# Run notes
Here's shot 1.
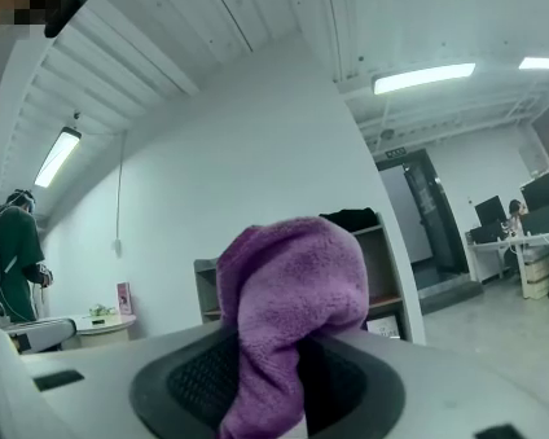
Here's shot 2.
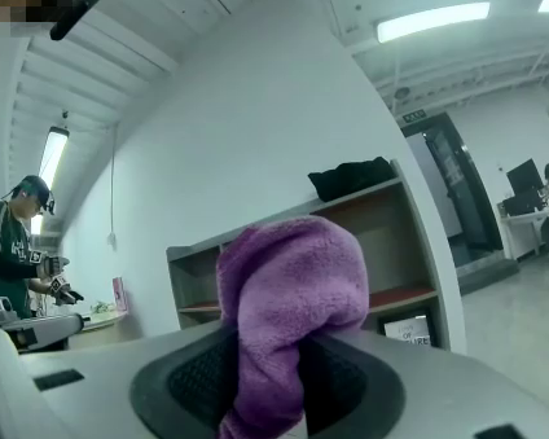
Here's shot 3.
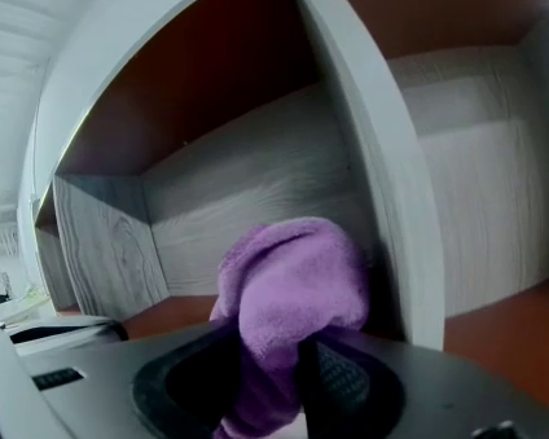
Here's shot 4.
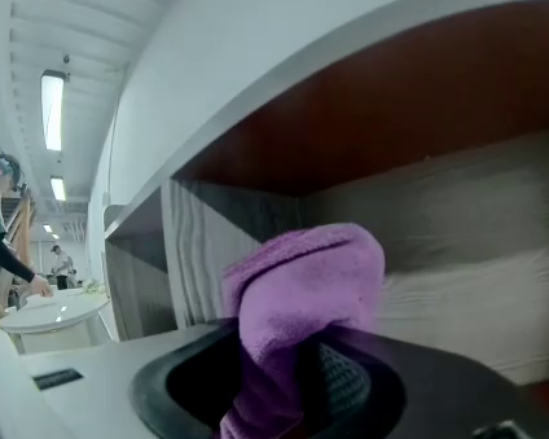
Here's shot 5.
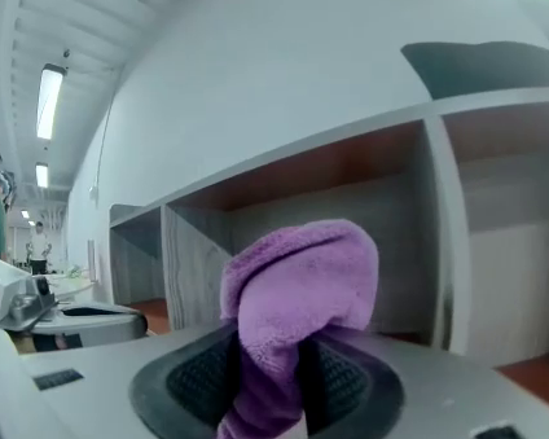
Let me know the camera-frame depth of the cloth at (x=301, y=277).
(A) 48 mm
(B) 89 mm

(B)

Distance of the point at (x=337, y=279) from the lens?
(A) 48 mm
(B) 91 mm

(B)

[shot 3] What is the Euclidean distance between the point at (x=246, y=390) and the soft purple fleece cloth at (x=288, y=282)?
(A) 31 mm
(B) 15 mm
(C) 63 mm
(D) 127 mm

(C)

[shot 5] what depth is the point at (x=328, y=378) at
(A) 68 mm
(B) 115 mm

(A)

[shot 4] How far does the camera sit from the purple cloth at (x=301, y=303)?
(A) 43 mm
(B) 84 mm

(B)

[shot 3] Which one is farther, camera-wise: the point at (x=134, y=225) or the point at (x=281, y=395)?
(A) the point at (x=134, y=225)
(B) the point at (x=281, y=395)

(A)

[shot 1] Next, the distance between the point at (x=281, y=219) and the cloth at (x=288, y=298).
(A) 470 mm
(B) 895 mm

(B)

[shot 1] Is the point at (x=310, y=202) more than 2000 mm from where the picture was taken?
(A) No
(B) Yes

(A)

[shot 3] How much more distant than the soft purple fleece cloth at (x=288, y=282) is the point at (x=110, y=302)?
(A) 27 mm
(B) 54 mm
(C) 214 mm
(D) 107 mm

(D)

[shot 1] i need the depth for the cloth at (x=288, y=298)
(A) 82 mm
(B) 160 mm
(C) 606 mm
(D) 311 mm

(A)

